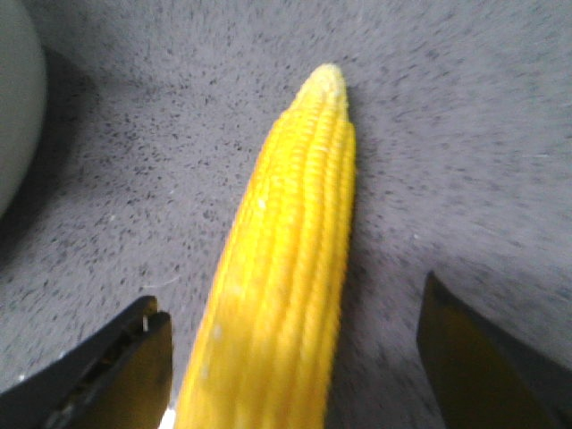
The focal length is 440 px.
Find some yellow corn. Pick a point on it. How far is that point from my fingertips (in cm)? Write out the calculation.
Where the fingertips would meet: at (294, 324), depth ≈ 11.7 cm
Yellow corn: at (259, 371), depth ≈ 14.2 cm
Ahead = object depth - fingertip depth = 14.2 - 11.7 = 2.5 cm
Right of the fingertips ≈ -1.1 cm
Down from the fingertips ≈ 2.2 cm
Total distance = √(ahead² + right² + down²) = √(2.5² + (-1.1)² + 2.2²) = 3.5 cm
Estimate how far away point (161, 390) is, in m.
0.111
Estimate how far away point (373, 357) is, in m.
0.180
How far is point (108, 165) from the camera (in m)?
0.237
